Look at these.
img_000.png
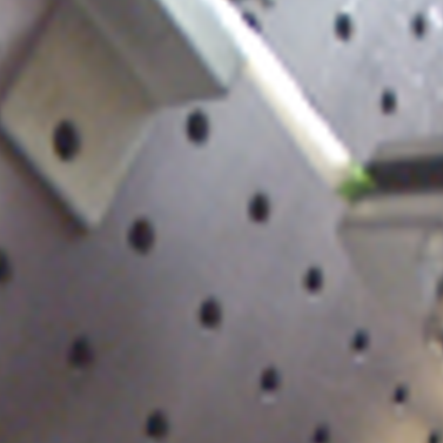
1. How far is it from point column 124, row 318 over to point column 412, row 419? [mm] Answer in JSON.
{"answer_mm": 108}
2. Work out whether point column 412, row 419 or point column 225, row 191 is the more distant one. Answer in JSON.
{"answer": "point column 412, row 419"}
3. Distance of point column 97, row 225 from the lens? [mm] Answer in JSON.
{"answer_mm": 153}
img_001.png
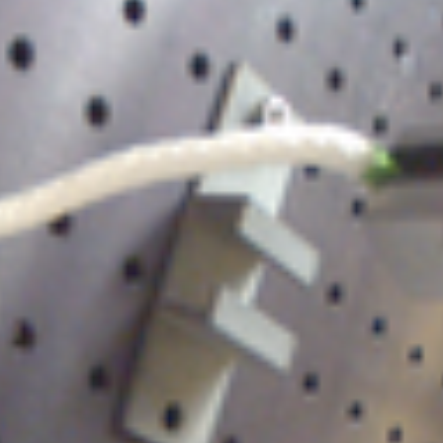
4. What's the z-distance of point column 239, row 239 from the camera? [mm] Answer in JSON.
{"answer_mm": 191}
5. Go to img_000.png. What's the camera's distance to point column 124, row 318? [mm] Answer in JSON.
{"answer_mm": 158}
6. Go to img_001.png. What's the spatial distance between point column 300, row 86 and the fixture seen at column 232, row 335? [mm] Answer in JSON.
{"answer_mm": 76}
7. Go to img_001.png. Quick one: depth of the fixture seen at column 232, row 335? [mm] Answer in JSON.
{"answer_mm": 189}
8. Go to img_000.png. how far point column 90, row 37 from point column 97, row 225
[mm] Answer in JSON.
{"answer_mm": 31}
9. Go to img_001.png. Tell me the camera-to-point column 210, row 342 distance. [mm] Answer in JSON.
{"answer_mm": 209}
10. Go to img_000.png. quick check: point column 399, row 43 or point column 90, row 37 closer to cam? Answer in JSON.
{"answer": "point column 90, row 37"}
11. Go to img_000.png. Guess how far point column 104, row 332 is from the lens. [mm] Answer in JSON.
{"answer_mm": 155}
